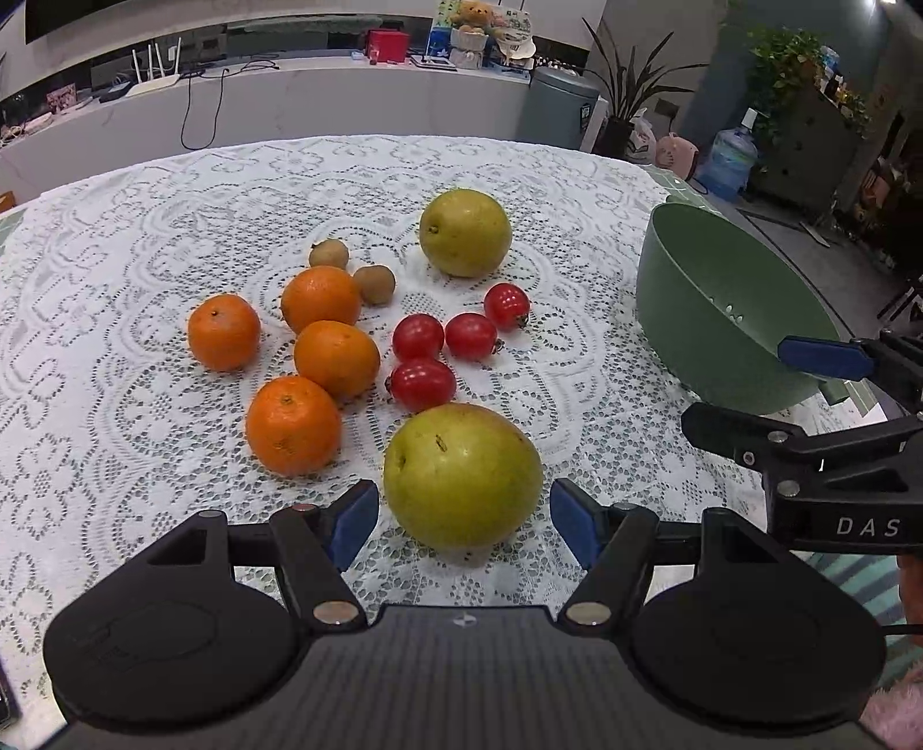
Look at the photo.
Question: gripper aperture needed for the red tomato at [505, 303]?
Answer: About 29mm

Question: Distance between the red round fruit at [421, 383] and the red tomato at [505, 303] please
Answer: About 87mm

Question: whats closer to the camera the red round fruit at [421, 383] or the green container at [700, 266]
Answer: The red round fruit

